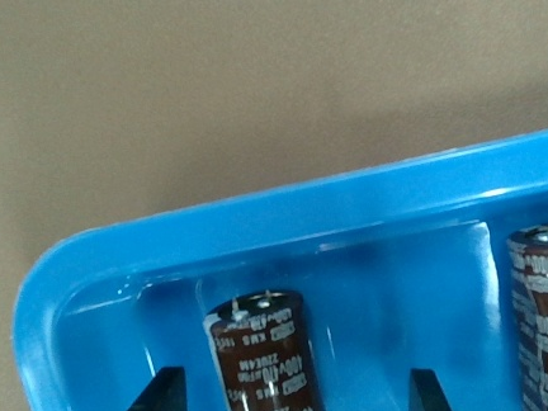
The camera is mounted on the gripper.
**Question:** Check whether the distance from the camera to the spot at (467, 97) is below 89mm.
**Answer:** no

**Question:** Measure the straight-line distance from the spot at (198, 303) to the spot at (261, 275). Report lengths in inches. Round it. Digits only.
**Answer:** 1

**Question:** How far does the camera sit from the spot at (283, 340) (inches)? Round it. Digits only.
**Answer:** 5

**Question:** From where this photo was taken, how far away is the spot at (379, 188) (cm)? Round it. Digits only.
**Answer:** 12

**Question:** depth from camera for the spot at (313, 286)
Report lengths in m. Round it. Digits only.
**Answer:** 0.16

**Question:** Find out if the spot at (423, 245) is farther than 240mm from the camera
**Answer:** no

